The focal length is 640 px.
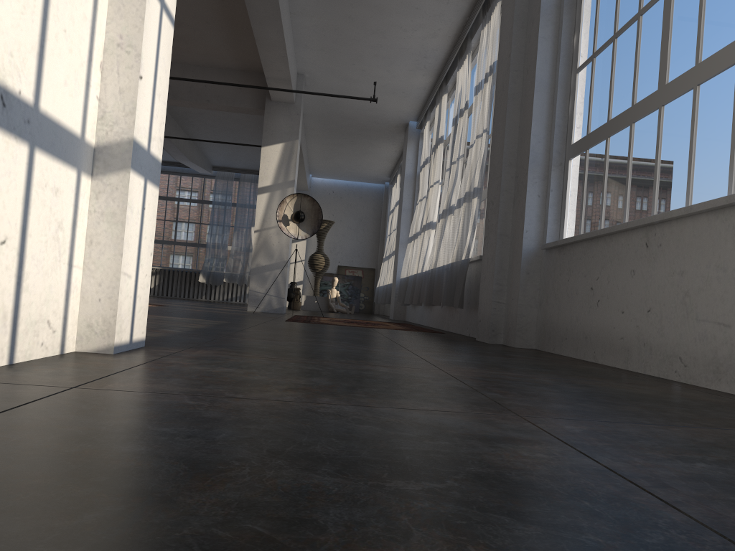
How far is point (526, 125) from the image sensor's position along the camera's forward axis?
5.48 meters

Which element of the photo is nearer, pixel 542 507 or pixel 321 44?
pixel 542 507

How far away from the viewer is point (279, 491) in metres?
0.84

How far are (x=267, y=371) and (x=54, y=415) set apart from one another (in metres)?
0.98

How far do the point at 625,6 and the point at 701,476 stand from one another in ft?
13.5

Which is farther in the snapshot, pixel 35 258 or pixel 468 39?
pixel 468 39

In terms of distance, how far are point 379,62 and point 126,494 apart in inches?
381

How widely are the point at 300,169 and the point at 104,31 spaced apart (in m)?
13.6

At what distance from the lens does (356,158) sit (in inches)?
639

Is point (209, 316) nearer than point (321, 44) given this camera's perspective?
Yes

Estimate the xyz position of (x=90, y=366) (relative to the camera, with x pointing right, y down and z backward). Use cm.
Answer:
(-92, 23, -192)

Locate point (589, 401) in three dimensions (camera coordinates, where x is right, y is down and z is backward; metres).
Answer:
(0.63, 0.36, -2.06)

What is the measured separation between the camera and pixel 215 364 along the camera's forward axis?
88.5 inches

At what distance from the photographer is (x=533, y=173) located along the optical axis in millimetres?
5319

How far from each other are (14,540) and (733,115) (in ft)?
10.9

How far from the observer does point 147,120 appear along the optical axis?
2.50 meters

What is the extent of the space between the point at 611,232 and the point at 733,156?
0.99 meters

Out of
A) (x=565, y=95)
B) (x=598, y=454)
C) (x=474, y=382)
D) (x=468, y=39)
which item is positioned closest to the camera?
(x=598, y=454)

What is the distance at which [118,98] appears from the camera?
7.69 feet

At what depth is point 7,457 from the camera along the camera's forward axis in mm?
893

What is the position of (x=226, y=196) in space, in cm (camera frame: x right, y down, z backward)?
(-499, -274, -1886)

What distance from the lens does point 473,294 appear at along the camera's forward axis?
6.93 metres

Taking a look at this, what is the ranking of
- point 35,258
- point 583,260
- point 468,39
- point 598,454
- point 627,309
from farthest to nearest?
point 468,39 > point 583,260 > point 627,309 > point 35,258 > point 598,454
